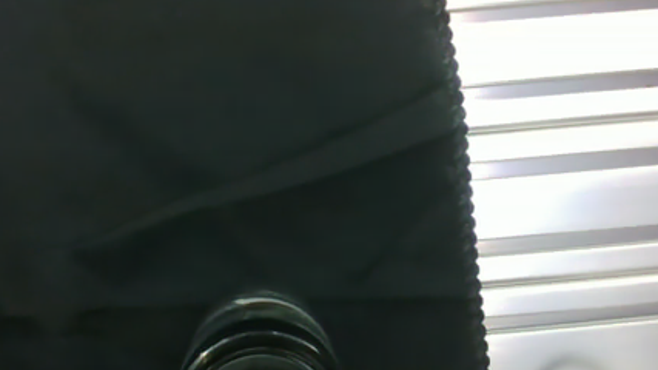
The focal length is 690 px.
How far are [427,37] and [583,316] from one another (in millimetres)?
164

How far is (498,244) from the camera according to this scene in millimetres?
365

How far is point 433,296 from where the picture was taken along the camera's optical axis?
0.36 meters

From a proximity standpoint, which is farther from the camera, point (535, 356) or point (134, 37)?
point (535, 356)

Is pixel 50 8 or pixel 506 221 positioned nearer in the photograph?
pixel 50 8

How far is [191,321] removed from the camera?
34.8cm

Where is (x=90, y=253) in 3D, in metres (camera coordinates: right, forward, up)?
(-0.120, 0.342, -0.034)

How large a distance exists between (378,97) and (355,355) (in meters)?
0.13

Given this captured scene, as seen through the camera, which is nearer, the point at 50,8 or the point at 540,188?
the point at 50,8

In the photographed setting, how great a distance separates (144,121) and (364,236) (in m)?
0.13

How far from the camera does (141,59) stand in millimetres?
342

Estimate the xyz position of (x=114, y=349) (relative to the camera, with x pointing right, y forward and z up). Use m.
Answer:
(-0.108, 0.344, -0.083)

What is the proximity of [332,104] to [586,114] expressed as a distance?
13.0 cm

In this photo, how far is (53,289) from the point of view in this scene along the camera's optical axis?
0.34 meters

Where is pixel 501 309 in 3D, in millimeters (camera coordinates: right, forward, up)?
(88, 366, -64)

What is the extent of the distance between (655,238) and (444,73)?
0.454 feet

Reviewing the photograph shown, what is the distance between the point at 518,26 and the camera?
14.30 inches

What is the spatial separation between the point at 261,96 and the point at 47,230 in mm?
127

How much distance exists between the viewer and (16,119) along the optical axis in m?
0.34

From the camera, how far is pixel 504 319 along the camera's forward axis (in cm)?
36.6

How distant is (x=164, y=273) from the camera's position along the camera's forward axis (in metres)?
0.35
